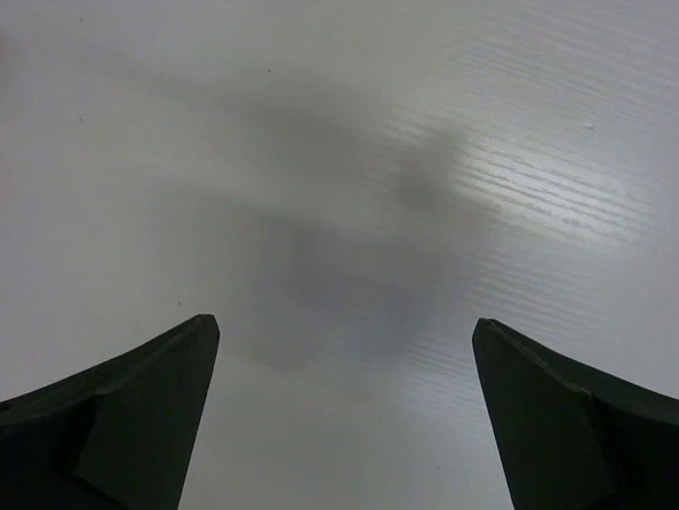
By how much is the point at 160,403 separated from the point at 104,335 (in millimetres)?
193

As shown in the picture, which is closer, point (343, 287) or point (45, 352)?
point (343, 287)

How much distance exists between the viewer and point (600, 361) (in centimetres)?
21.7

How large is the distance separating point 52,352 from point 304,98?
22.1 cm

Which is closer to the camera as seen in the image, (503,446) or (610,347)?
(503,446)

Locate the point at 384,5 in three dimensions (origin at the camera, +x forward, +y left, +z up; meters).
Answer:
(0.207, -0.021, 0.115)

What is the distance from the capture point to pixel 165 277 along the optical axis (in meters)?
0.26

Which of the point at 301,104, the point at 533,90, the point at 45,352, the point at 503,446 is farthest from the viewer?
the point at 45,352

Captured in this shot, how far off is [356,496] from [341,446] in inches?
1.33

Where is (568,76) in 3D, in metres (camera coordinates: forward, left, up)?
(0.198, -0.102, 0.079)

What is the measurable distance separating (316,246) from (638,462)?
18.4cm

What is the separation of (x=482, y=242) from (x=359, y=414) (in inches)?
4.55

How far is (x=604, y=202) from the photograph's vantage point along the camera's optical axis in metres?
0.20

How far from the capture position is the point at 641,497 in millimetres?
63

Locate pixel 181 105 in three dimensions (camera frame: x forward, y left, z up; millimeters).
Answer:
(235, 82, 77)

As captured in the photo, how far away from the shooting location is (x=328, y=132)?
223 millimetres

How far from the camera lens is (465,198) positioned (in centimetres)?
21.6

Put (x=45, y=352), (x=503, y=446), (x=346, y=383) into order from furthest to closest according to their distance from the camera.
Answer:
(x=45, y=352)
(x=346, y=383)
(x=503, y=446)

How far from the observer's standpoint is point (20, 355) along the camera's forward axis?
28.6cm

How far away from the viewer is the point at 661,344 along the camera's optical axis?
210mm

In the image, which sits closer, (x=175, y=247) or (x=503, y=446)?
(x=503, y=446)

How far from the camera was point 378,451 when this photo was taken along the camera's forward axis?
25.0 centimetres

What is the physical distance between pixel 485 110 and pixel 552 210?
0.186 ft
